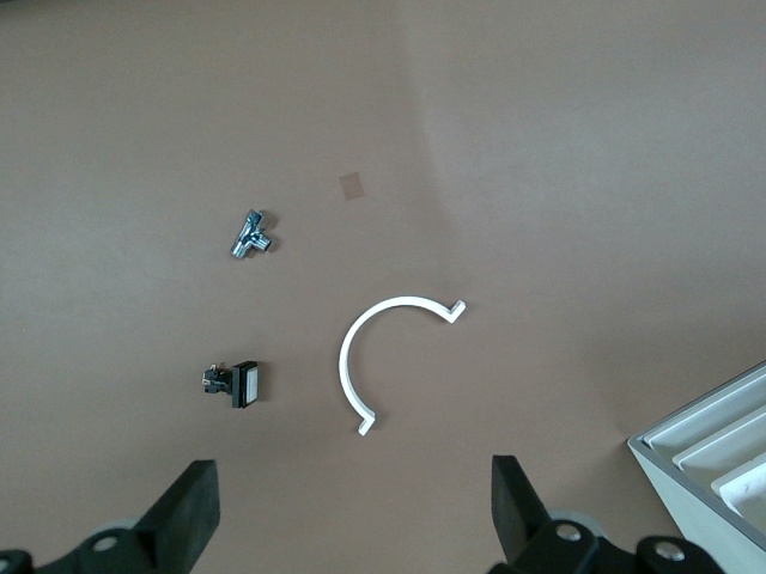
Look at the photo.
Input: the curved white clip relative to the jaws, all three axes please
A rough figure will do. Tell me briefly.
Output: That's 3 inches to the right, 0 inches up and 15 inches forward.
